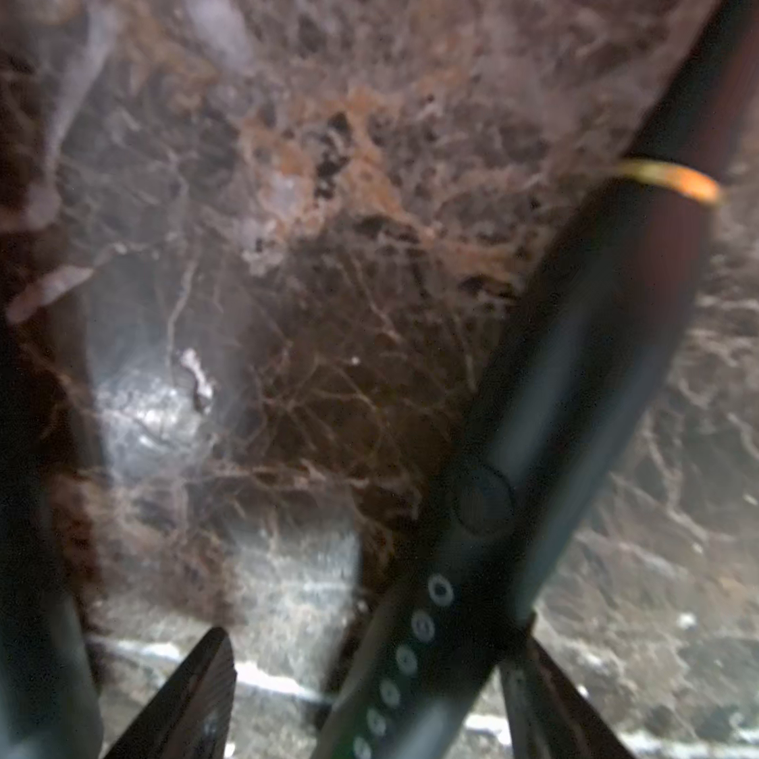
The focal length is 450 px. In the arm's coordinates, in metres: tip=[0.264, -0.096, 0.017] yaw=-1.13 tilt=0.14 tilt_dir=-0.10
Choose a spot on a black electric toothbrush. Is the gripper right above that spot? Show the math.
Black electric toothbrush: at (453, 589)
Spot straight below the gripper: (363, 650)
Gap right in the picture ≈ 0.014 m
Gap up in the picture ≈ 0.025 m
Picture right, in the arm's axes = (cos(yaw), sin(yaw)) = (cos(-1.13), sin(-1.13)) = (0.427, -0.904)
Picture up, in the arm's axes = (-sin(yaw), cos(yaw)) = (0.904, 0.427)
Move = gap right × picture right + gap up × picture up = 0.014 × (0.427, -0.904) + 0.025 × (0.904, 0.427) = (0.029, -0.002) m
Goal = tip + move = (0.264, -0.096) + (0.029, -0.002) = (0.293, -0.098) m
Distance to move = √(0.029² + (-0.002)²) = 0.029 m
Lined up (within 0.02 m)? 0.029 ≥ 0.02, so no
